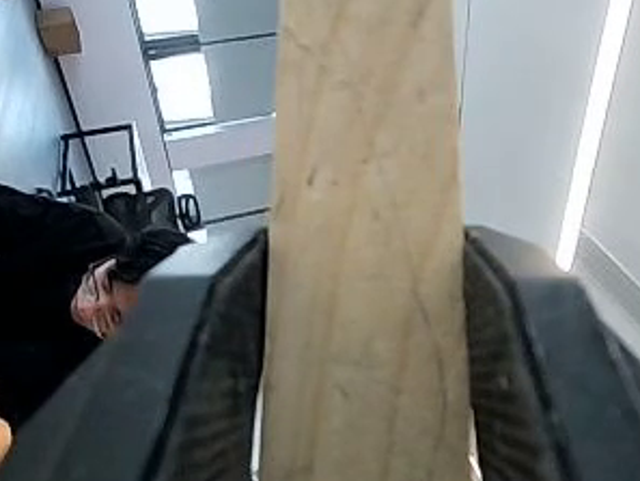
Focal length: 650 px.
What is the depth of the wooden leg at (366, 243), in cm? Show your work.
True size ~ 2.7 cm
Endpoints: (270, 243), (462, 243)
Size in the image = 462 - 270 = 192 px
Distance = focal length * true size / size in the image = 650 * 2.7 / 192 = 9.1 cm
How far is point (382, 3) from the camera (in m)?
0.10
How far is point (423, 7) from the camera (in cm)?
9.8
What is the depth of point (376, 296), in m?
0.09
